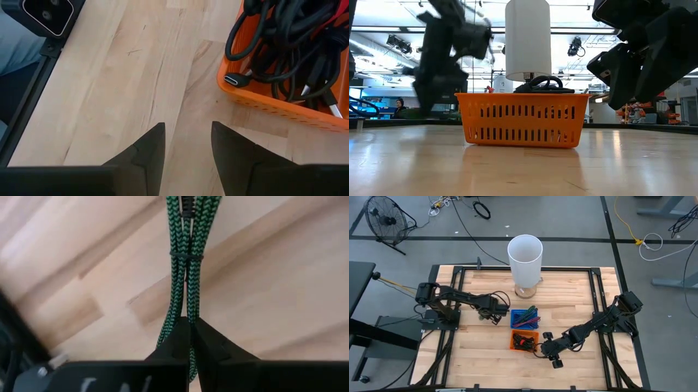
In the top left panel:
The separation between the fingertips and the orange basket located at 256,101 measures 43 mm.
